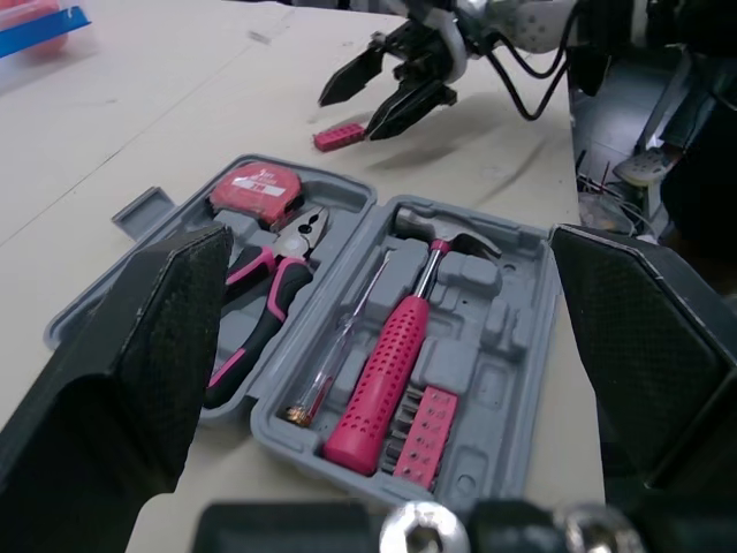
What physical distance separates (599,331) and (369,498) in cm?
14.1

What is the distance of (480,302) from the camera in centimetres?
27.4

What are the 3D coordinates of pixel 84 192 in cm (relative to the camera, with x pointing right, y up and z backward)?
(-24.7, 7.3, -38.8)

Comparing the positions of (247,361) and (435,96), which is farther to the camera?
(435,96)

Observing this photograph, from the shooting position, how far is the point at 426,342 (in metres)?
0.242

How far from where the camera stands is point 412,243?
29.3 centimetres

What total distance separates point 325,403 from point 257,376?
0.118 ft

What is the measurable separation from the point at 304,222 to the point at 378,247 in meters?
0.054

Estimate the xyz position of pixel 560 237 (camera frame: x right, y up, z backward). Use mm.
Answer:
(41, 8, -98)

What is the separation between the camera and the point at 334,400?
0.219m

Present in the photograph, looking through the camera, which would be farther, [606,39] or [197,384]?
[606,39]

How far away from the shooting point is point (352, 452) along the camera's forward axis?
19.1cm

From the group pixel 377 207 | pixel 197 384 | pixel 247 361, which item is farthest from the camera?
pixel 377 207

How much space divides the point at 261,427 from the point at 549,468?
0.132 meters

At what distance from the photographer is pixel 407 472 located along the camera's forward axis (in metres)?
0.189

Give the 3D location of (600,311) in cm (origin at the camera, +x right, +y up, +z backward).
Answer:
(4.1, -0.6, -8.0)

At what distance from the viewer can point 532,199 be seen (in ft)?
1.187

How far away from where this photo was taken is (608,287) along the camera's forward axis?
77 millimetres

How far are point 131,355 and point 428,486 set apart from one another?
0.527ft

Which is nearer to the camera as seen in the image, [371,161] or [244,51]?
[371,161]

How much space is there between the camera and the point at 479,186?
37.3cm

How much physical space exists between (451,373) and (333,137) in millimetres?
263

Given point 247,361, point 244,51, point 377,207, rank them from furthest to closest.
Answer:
point 244,51 → point 377,207 → point 247,361
